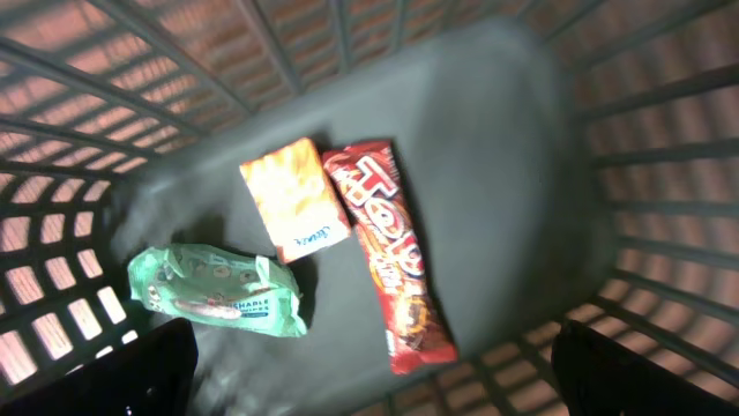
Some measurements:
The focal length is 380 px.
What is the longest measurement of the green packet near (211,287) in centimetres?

11.6 cm

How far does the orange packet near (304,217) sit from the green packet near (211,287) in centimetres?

8.0 cm

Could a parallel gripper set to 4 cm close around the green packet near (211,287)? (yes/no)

No

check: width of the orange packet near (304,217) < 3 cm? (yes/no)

No

